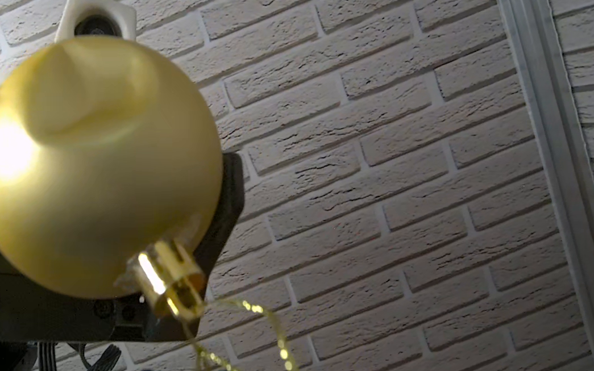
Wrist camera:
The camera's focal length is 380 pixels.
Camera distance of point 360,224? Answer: approx. 621 millimeters
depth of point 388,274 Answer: approx. 646 millimeters
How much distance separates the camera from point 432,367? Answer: approx. 687 millimeters
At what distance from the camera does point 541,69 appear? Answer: approx. 641 millimeters
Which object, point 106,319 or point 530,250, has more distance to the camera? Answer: point 530,250
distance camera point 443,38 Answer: approx. 616 millimeters
